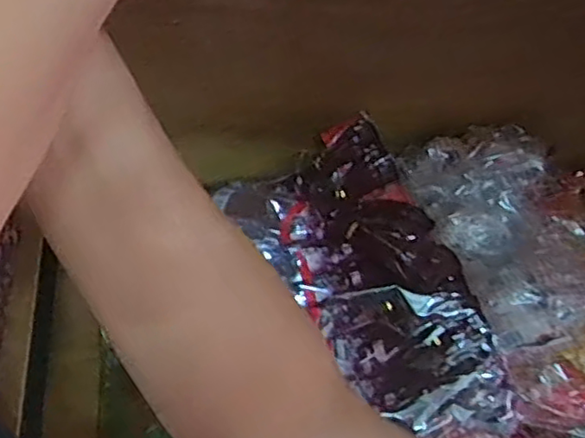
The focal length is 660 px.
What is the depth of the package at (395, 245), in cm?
65.8
